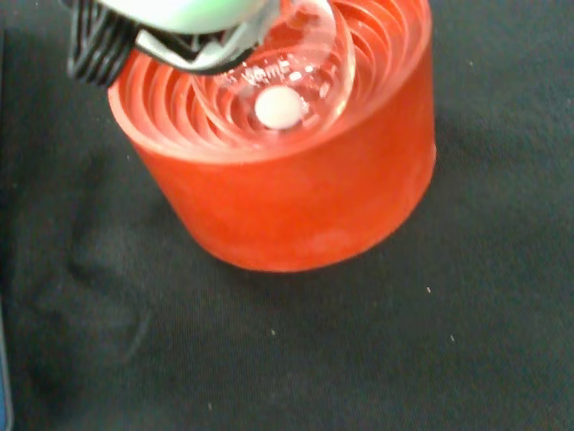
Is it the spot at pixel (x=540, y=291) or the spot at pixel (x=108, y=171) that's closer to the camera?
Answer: The spot at pixel (x=540, y=291).
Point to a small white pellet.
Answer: (x=280, y=108)
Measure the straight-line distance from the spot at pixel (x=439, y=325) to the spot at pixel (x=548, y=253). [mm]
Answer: About 37 millimetres.
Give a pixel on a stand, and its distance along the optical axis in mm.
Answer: (x=295, y=194), 141 millimetres
